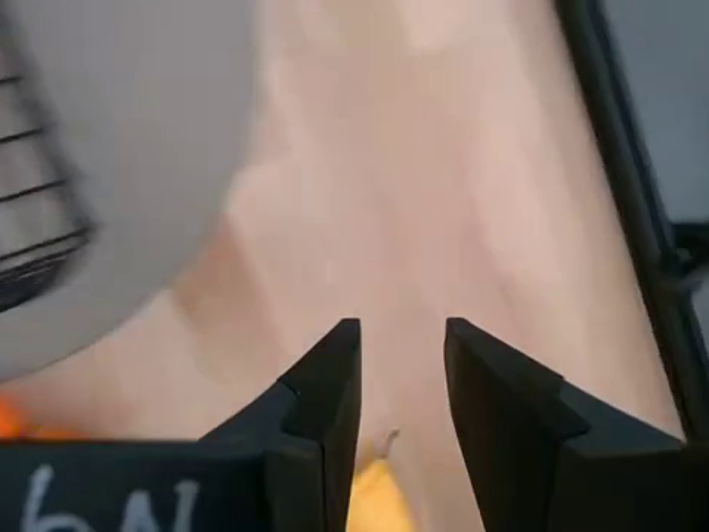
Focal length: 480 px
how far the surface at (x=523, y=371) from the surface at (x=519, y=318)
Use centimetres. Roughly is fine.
26 centimetres
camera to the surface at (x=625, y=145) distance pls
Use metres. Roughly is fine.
0.32 metres
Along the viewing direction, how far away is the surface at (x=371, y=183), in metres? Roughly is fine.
0.29 metres
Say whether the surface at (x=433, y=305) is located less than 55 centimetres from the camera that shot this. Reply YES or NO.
YES
